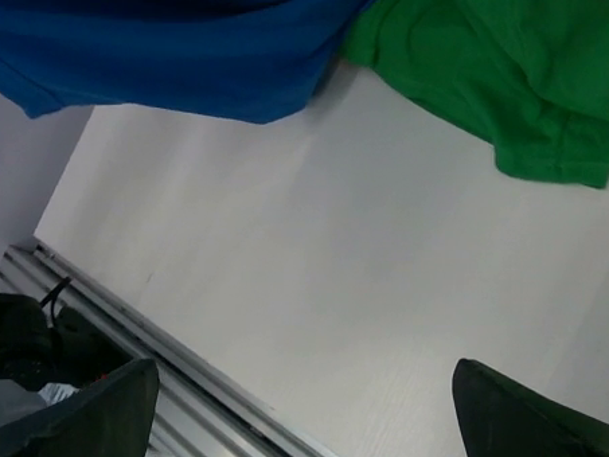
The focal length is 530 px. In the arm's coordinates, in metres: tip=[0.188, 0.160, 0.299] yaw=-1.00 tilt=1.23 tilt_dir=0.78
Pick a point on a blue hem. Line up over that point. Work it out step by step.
Blue hem: at (144, 36)
Spot straight below the gripper: (512, 423)
Offset right in the image ~ -0.169 m
Offset up in the image ~ 0.256 m
Image right, in the arm's axes = (cos(yaw), sin(yaw)) = (cos(-1.00), sin(-1.00)) = (0.540, -0.841)
Image up, in the arm's axes = (-sin(yaw), cos(yaw)) = (0.841, 0.540)
Move = offset right * image right + offset up * image up = -0.169 * (0.540, -0.841) + 0.256 * (0.841, 0.540) = (0.124, 0.280) m
Target = tip + move = (0.188, 0.160) + (0.124, 0.280) = (0.312, 0.440) m
Length of the move = sqrt(0.124**2 + 0.280**2) = 0.306 m
Lined up already (within 0.02 m)? 0.306 >= 0.02, so no
